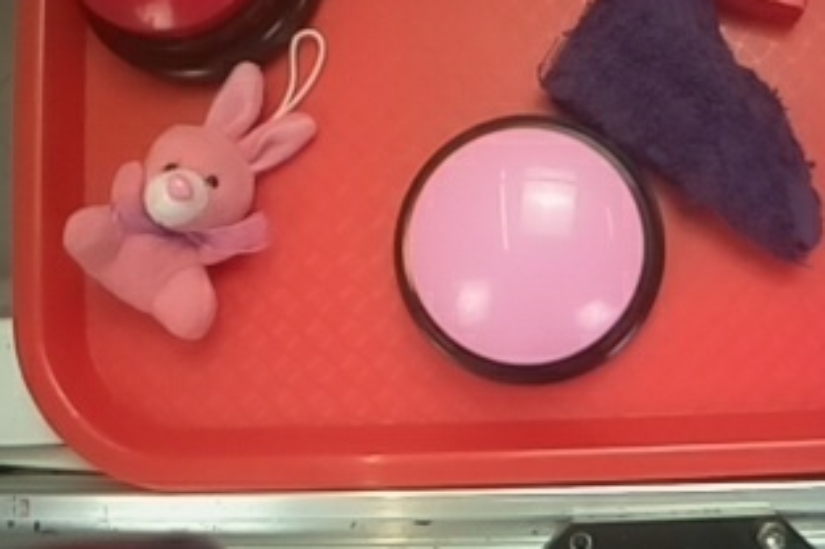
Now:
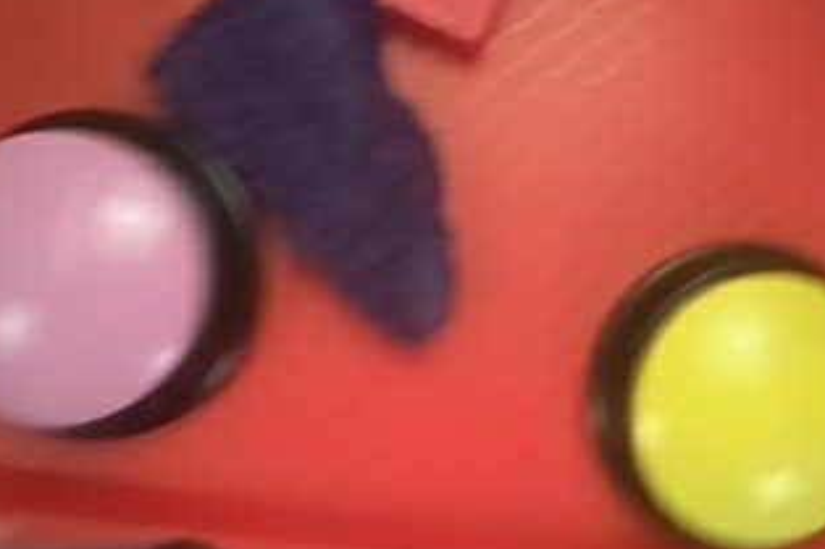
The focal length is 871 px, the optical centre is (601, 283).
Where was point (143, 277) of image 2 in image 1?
[599, 234]
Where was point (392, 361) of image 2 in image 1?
[775, 279]
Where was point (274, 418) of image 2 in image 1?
[691, 343]
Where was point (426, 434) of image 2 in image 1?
[815, 337]
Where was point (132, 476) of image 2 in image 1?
[584, 410]
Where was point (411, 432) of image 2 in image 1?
[802, 337]
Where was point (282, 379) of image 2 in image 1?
[691, 310]
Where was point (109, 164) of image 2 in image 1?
[557, 146]
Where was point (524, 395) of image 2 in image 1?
out of view
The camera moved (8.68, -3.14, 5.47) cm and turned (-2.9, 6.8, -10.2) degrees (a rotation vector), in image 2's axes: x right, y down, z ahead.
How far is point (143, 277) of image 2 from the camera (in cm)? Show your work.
Same point in image 1: (599, 234)
Lens distortion: too large to triangulate
Depth ≈ 21.4 cm
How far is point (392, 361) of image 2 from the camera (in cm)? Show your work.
Same point in image 1: (775, 279)
Lens distortion: small
Corrected for the turn = (775, 279) rotated by (2.9, -6.8, 10.2) degrees = (672, 257)
Shift in x = 672 − 392 = 280 px
Pixels from centre = 672 − 601 = 71 px
Depth = (focal length × move right − pixels from centre × move ahead) / shift = (871 × 8.68 − 71 × 5.47) / 280 = (7560.28 − 388.37) / 280 = 7171.91 / 280 = 25.6 cm
